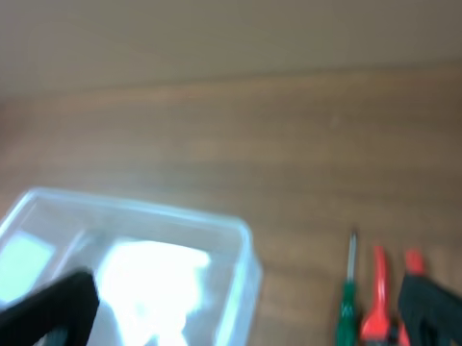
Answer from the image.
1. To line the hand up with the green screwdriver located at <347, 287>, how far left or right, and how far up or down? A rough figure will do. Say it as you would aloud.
right by ten centimetres, down by seventeen centimetres
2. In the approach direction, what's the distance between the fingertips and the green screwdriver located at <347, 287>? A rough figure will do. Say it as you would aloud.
seventeen centimetres
